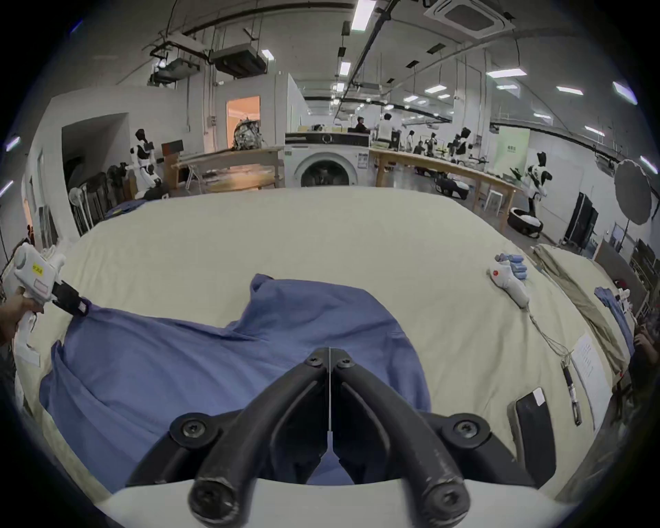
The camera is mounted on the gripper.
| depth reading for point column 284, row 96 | 430 cm. |
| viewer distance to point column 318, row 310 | 25 cm. |
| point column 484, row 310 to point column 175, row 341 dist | 50 cm. |
